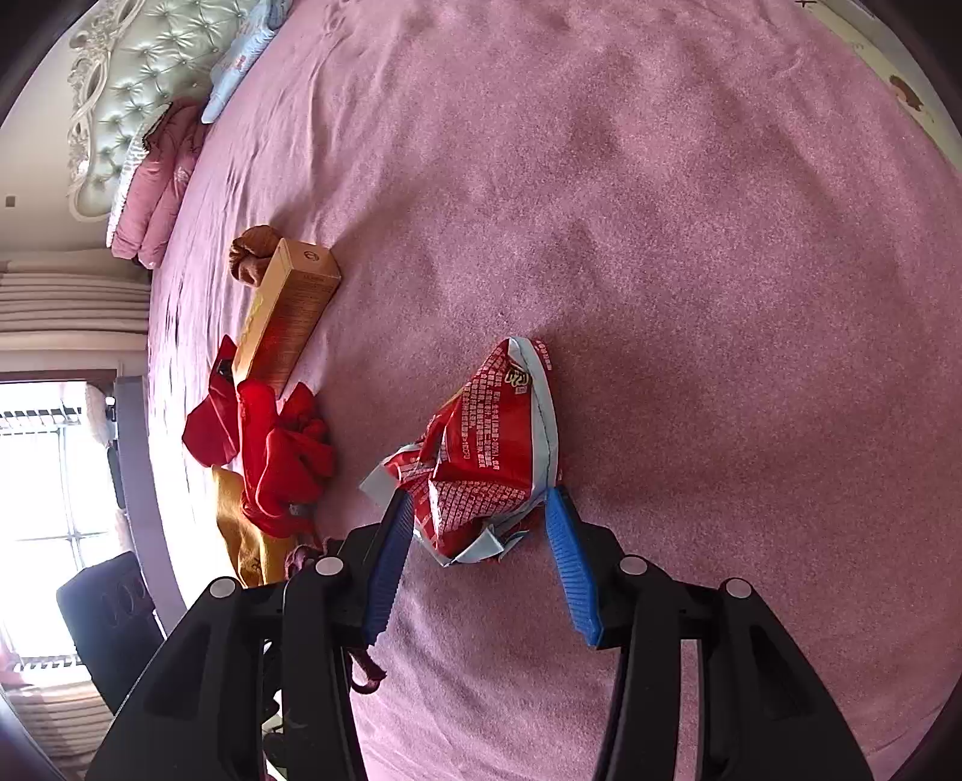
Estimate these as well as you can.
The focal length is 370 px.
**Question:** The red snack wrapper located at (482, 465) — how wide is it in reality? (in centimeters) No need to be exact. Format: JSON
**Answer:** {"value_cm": 5}

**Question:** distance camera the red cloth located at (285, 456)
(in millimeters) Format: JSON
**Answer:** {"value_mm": 181}

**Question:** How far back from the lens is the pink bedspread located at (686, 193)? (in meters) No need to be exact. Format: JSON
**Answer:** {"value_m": 0.10}

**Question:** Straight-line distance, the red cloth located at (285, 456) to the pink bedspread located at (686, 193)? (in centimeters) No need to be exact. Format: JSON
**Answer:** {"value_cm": 22}

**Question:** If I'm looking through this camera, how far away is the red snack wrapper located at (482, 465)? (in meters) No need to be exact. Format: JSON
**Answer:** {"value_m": 0.12}

